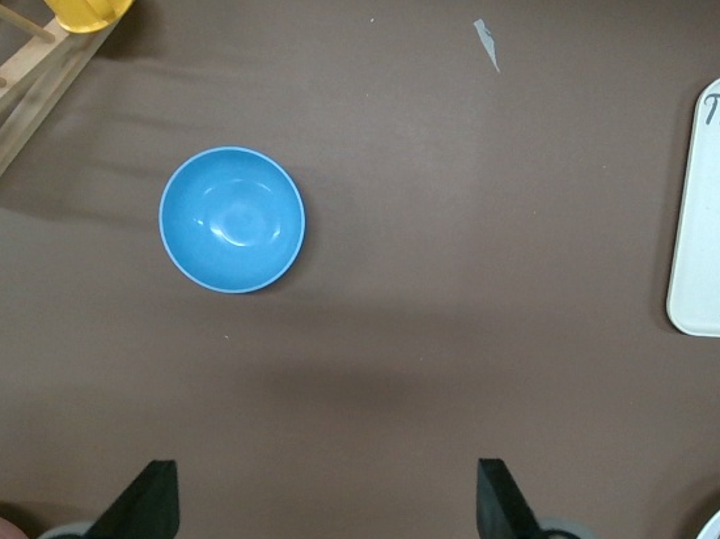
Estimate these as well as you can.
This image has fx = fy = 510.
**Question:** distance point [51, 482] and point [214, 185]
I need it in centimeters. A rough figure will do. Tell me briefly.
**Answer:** Measured in 3D, the distance from point [51, 482] to point [214, 185] is 38 centimetres.

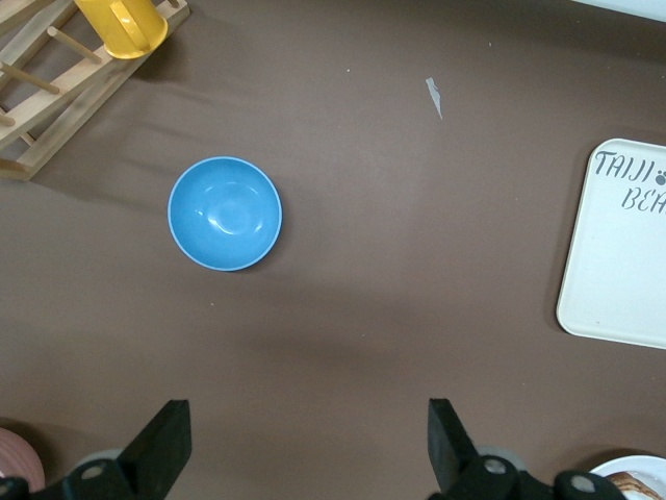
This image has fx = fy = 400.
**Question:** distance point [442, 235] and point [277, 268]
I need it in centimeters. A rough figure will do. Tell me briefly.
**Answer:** Measured in 3D, the distance from point [442, 235] to point [277, 268] is 22 centimetres.

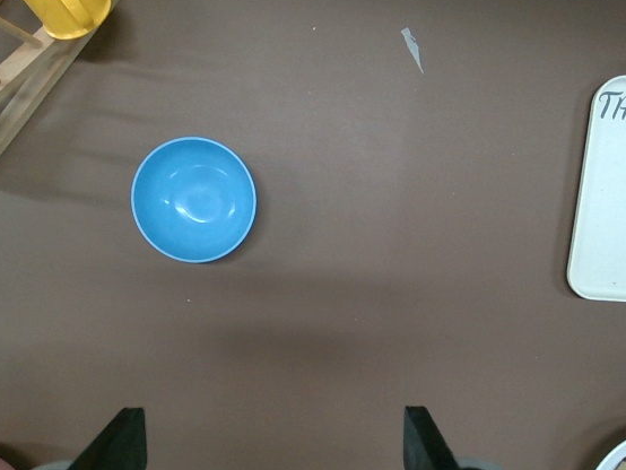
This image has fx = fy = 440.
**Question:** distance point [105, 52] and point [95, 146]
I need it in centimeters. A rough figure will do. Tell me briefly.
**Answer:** Measured in 3D, the distance from point [105, 52] to point [95, 146] is 11 centimetres.

